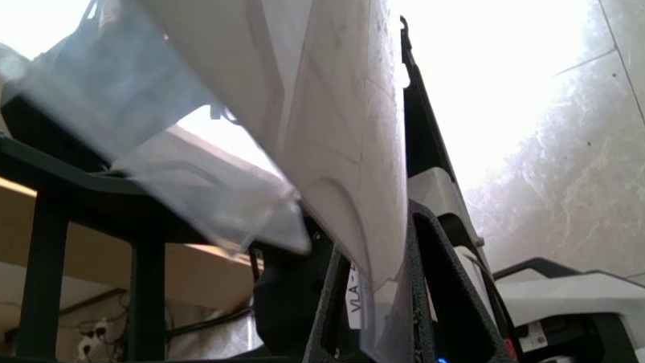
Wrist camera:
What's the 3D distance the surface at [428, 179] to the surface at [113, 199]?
336mm
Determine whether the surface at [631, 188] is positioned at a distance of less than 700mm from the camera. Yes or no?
No
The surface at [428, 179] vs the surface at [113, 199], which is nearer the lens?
The surface at [113, 199]
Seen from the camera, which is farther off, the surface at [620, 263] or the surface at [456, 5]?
The surface at [456, 5]
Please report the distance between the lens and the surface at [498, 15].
1607mm
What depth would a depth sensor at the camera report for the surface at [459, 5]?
1725mm
